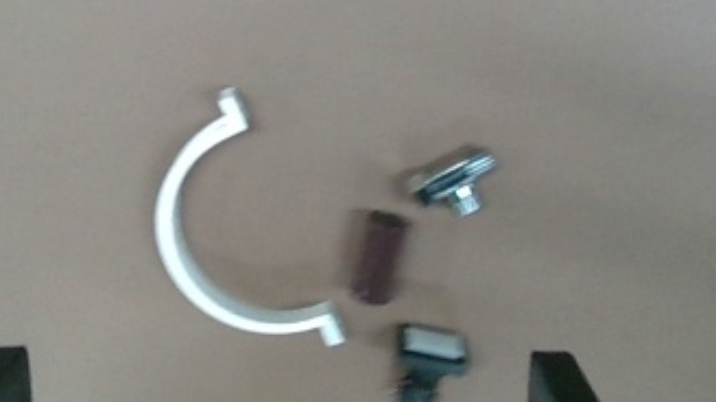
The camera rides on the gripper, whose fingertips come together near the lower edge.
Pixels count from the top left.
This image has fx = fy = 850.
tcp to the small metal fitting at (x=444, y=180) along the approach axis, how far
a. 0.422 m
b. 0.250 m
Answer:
a
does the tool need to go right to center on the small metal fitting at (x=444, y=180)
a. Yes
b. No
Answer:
a
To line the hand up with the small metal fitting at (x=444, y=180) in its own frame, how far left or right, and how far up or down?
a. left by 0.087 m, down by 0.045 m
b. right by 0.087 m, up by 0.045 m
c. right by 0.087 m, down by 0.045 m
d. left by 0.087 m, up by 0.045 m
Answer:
c
